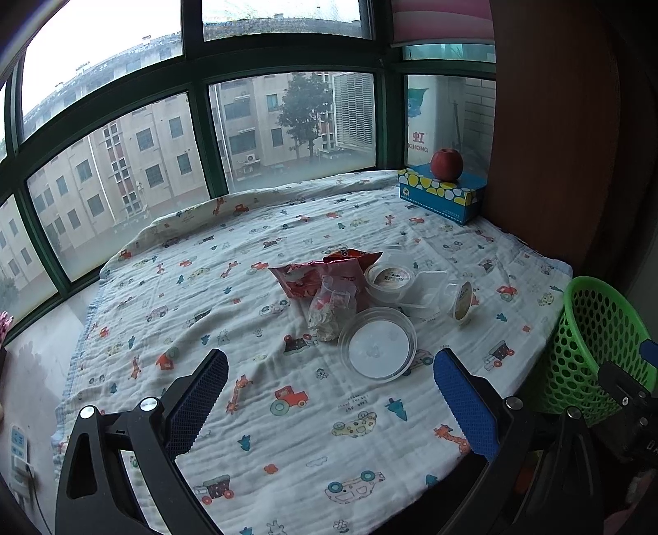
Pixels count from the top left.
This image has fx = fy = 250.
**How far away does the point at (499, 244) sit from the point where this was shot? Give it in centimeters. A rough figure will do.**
Around 47cm.

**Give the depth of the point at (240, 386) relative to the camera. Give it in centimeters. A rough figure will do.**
Around 27cm.

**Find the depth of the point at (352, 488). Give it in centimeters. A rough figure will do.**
Around 18cm.

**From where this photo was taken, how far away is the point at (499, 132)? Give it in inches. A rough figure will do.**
Around 16in.

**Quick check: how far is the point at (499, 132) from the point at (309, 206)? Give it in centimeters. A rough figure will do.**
Around 53cm.

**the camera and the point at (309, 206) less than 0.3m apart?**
No.

